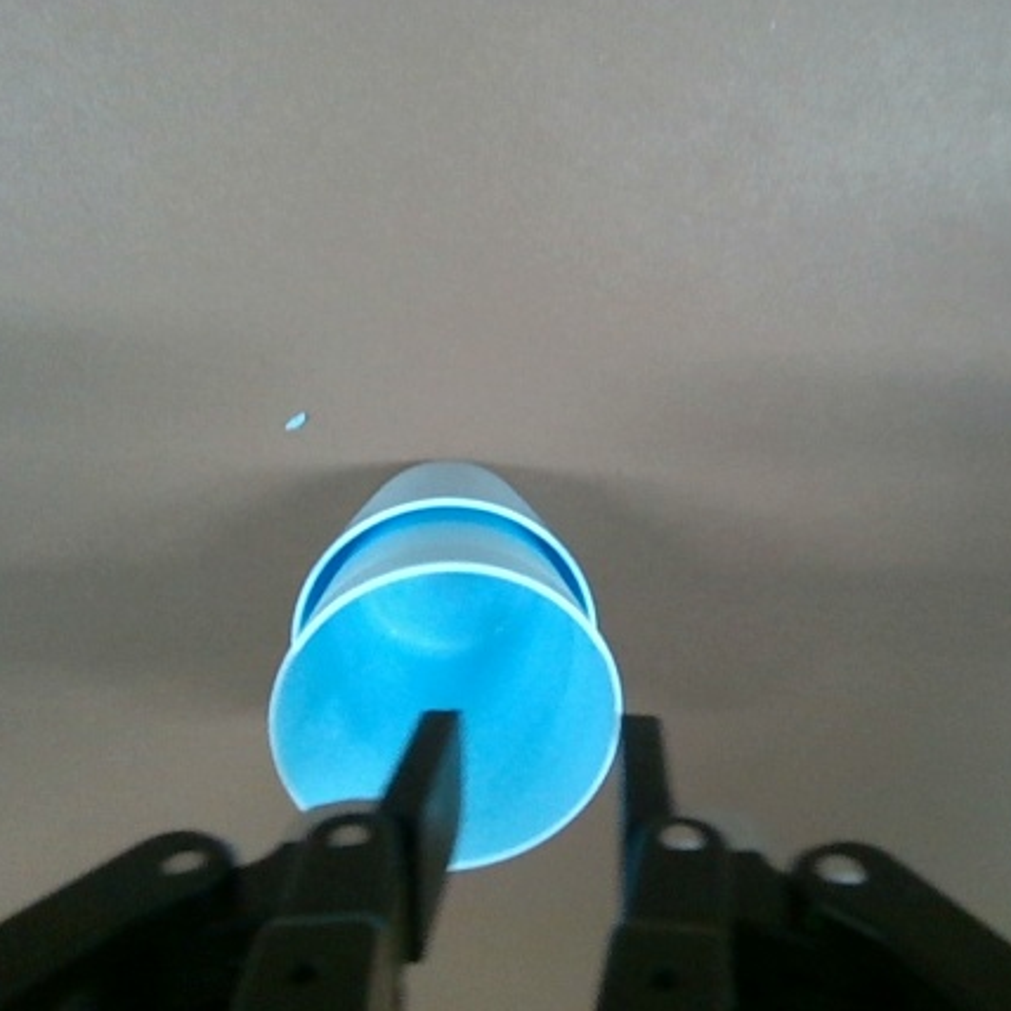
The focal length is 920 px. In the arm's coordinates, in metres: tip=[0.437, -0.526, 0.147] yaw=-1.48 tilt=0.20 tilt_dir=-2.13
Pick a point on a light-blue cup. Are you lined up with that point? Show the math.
Light-blue cup: pixel (442, 603)
Spot straight below the gripper: (497, 574)
Gap right in the picture ≈ -0.017 m
Gap up in the picture ≈ -0.010 m
Picture right, in the arm's axes = (cos(yaw), sin(yaw)) = (cos(-1.48), sin(-1.48)) = (0.091, -0.996)
Picture up, in the arm's axes = (-sin(yaw), cos(yaw)) = (0.996, 0.091)
Move = gap right × picture right + gap up × picture up = -0.017 × (0.091, -0.996) + (-0.010) × (0.996, 0.091) = (-0.012, 0.016) m
Target = tip + move = (0.437, -0.526) + (-0.012, 0.016) = (0.425, -0.510) m
Length of the move = √((-0.012)² + 0.016²) = 0.02000 m
Lined up (within 0.02 m)? 0.02000 ≥ 0.02, so no
